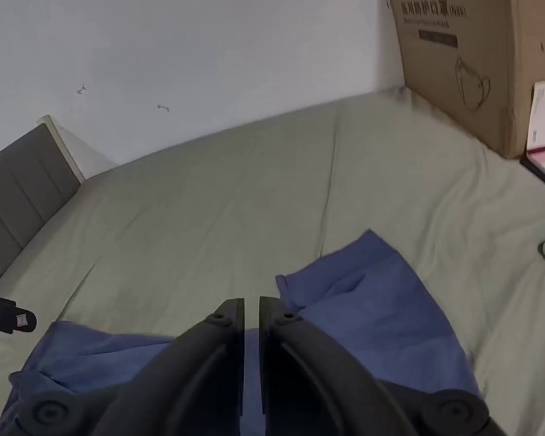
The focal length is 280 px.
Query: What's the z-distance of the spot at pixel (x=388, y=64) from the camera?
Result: Approximately 85.6 centimetres.
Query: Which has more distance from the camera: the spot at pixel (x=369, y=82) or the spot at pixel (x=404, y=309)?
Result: The spot at pixel (x=369, y=82).
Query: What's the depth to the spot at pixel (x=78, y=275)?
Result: Approximately 52.8 centimetres.
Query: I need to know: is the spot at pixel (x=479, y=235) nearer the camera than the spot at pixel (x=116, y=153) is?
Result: Yes.
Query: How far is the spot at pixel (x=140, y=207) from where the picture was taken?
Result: Approximately 70.3 centimetres.
